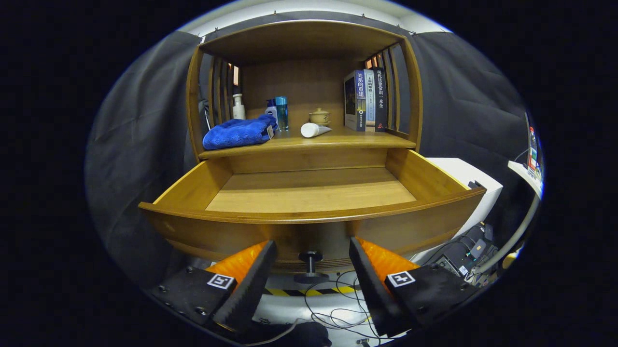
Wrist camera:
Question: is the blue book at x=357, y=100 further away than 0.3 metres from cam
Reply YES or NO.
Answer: YES

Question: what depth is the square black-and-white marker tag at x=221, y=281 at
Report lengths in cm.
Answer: about 5.9 centimetres

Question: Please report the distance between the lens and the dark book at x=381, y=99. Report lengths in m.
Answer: about 0.416 metres

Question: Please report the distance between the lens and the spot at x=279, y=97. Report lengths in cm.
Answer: about 47.1 centimetres

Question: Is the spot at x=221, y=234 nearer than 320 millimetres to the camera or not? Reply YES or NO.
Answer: YES

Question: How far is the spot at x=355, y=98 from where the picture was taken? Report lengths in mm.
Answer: about 433 millimetres

